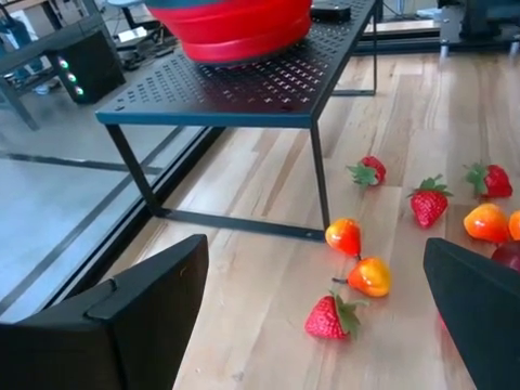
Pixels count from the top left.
Verify: TCP axis passes within 3 centimetres of the black perforated metal stand seen at (270,93).
Options: Yes | No
No
How far is the red bowl seen at (229,31) displaced vertically from the end effector's aim, in the end effector frame?
Options: 8.9 centimetres down | 8.9 centimetres up
8.9 centimetres up
To get my fingers lined up with the red bowl seen at (229,31), which way and how far do I move sideways?
Options: 6.5 centimetres right | 6.5 centimetres left
6.5 centimetres left
How far must I push the gripper forward so the fingertips line up with the black perforated metal stand seen at (270,93)?
Options: 64.5 centimetres | 21.1 centimetres | 112.8 centimetres | 36.9 centimetres
21.1 centimetres
